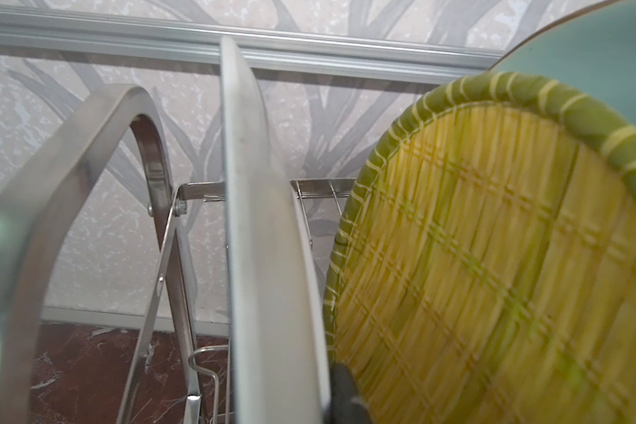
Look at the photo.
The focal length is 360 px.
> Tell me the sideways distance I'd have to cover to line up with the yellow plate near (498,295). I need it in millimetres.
right: 65 millimetres
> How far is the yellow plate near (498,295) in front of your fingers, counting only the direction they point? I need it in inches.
~1.1 inches
